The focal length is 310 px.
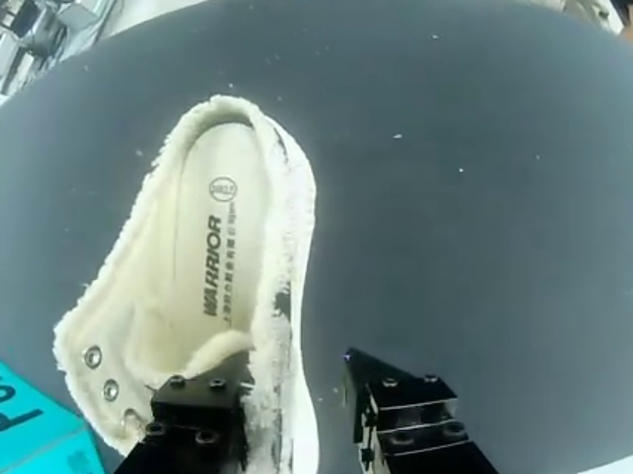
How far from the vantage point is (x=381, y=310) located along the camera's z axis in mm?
159

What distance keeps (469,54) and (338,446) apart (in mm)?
255

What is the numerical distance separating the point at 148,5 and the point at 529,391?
189.4cm

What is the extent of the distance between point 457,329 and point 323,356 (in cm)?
7.4

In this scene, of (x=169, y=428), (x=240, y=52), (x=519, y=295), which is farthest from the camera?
(x=240, y=52)

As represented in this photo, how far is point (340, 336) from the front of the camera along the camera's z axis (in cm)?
16.2

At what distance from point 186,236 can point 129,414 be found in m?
0.091

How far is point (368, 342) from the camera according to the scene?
0.160 metres

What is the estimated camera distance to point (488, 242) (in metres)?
0.150

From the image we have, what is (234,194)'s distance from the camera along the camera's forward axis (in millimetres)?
139

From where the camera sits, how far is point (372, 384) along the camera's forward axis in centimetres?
8.7

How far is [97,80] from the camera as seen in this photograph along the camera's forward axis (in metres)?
0.209

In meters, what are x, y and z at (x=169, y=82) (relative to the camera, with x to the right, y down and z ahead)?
(-0.106, -0.114, 0.190)

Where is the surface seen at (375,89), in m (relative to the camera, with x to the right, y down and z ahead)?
(0.035, -0.085, 0.164)

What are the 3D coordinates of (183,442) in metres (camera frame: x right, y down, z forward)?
(-0.032, 0.051, 0.060)

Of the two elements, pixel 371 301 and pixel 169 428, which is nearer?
pixel 169 428

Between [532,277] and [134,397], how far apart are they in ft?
0.683

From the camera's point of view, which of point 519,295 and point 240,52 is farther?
point 240,52

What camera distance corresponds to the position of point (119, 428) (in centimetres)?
9.7

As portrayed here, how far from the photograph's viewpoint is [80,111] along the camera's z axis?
210 mm

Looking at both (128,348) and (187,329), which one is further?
(187,329)

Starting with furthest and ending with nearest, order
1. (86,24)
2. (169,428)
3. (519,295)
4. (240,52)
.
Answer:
(86,24), (240,52), (519,295), (169,428)
